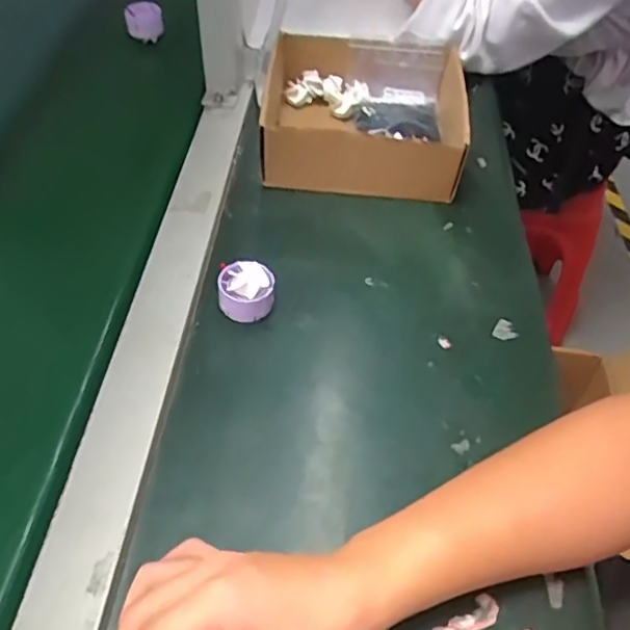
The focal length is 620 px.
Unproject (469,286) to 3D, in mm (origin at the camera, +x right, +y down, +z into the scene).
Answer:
(139, -26, 561)

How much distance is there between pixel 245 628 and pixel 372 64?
596 mm

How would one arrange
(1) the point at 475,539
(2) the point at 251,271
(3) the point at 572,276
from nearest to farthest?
(1) the point at 475,539, (2) the point at 251,271, (3) the point at 572,276

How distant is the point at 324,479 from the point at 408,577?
115mm

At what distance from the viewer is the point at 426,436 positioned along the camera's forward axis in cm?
46.5

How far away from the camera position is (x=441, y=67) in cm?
69.8

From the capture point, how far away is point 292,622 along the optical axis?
0.314 metres

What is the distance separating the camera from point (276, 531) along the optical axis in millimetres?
415

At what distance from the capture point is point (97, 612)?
0.365 meters

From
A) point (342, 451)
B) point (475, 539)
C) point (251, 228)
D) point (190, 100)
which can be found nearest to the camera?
point (475, 539)

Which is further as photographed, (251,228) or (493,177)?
(493,177)

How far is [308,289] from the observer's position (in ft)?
1.792

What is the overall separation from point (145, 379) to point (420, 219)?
1.015 feet

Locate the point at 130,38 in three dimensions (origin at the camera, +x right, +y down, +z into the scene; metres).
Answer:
(-0.238, -0.356, 0.801)

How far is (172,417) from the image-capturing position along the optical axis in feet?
1.489

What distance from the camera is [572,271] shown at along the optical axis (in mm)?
1354

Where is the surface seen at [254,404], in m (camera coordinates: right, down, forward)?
(-0.046, 0.068, 0.469)

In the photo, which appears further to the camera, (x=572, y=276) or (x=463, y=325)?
(x=572, y=276)

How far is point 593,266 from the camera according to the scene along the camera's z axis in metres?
1.383

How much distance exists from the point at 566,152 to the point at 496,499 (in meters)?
0.774

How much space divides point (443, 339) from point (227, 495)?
21.8 cm

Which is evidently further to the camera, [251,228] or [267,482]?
[251,228]

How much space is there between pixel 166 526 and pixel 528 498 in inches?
9.04
